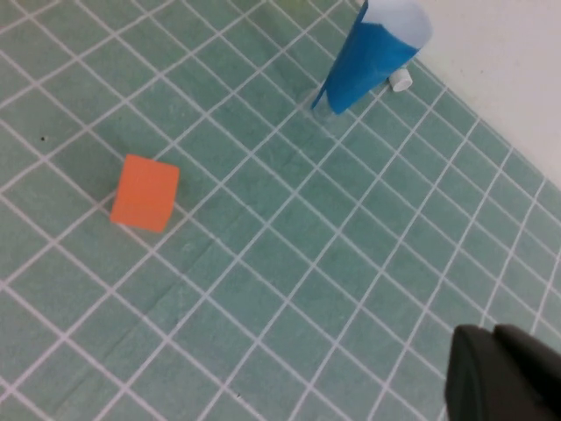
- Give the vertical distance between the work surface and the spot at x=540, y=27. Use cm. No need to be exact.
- 11 centimetres
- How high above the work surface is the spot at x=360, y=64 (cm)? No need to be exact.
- 8 centimetres
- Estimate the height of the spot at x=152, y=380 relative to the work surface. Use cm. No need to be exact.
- 0 centimetres
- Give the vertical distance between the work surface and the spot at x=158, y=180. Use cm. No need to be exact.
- 4 centimetres
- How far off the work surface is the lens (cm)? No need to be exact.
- 35 centimetres
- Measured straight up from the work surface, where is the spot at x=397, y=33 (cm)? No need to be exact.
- 12 centimetres
